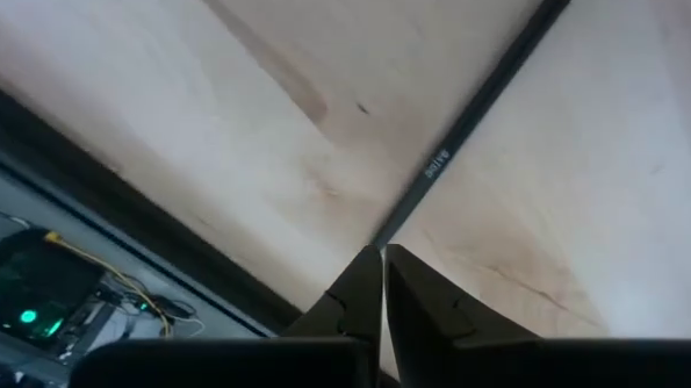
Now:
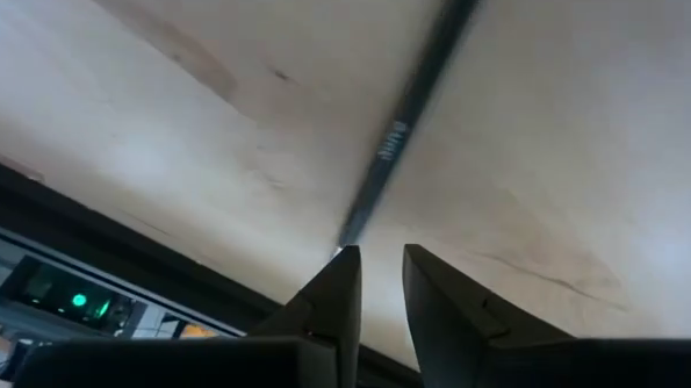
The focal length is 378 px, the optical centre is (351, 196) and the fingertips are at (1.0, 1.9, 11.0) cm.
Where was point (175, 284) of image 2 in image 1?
[223, 282]
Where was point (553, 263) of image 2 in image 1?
[537, 276]
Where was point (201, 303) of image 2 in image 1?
[244, 303]
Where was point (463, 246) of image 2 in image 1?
[471, 257]
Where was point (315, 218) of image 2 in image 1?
[352, 224]
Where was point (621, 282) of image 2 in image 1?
[590, 296]
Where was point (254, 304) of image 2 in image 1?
[279, 307]
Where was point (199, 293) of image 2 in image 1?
[240, 293]
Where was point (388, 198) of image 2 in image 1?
[418, 210]
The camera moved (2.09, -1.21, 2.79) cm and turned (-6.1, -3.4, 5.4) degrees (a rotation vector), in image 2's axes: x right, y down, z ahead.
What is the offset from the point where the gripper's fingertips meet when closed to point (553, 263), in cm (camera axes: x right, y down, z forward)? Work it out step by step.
Match in image 1: (537, 276)
Lens distortion: small
Corrected for the turn = (537, 276) rotated by (6.1, 3.4, -5.4) degrees = (568, 218)
Shift in y = 218 - 263 = -45 px
Pixels from centre = 218 - 196 = 22 px
Depth = (focal length * move down - pixels from centre * move ahead) / shift = (378 * (-1.21) - 22 * 2.79) / (-45) = (-457.38 - 61.38) / (-45) = -518.76 / (-45) = 11.5 cm
Right of the camera = (x - centre x) * depth / focal length = (553 - 351) * 11.5 / 378 = 6.1 cm
Down from the camera = (y - centre y) * depth / focal length = (263 - 196) * 11.5 / 378 = 2.0 cm
From the fingertips = (right, down, depth) - fingertips = (6.1, 2.0, 11.5) - (1.0, 1.9, 11.0) = (5.1, 0.1, 0.5) cm
Would the fingertips close on that exact spot? no
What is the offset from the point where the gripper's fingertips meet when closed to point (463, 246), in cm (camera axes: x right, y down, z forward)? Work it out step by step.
Match in image 1: (471, 257)
Lens distortion: small
Corrected for the turn = (471, 257) rotated by (6.1, 3.4, -5.4) degrees = (498, 204)
Shift in y = 204 - 246 = -42 px
Pixels from centre = 204 - 196 = 8 px
Depth = (focal length * move down - pixels from centre * move ahead) / shift = (378 * (-1.21) - 8 * 2.79) / (-42) = (-457.38 - 22.32) / (-42) = -479.7 / (-42) = 11.4 cm
Right of the camera = (x - centre x) * depth / focal length = (463 - 351) * 11.4 / 378 = 3.4 cm
Down from the camera = (y - centre y) * depth / focal length = (246 - 196) * 11.4 / 378 = 1.5 cm
From the fingertips = (right, down, depth) - fingertips = (3.4, 1.5, 11.4) - (1.0, 1.9, 11.0) = (2.4, -0.4, 0.4) cm
Would the fingertips close on that exact spot? maybe
